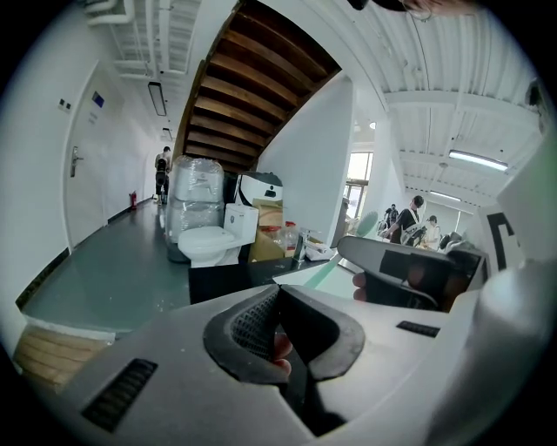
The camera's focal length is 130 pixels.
- Estimate the distance between the camera and pixel 364,131.
- 2.35 m.
- For pixel 211,233 and pixel 267,192, whose distance to the camera is larger?
- Pixel 267,192.
- Is pixel 233,169 or pixel 321,112 the nearer one?
- Pixel 321,112.
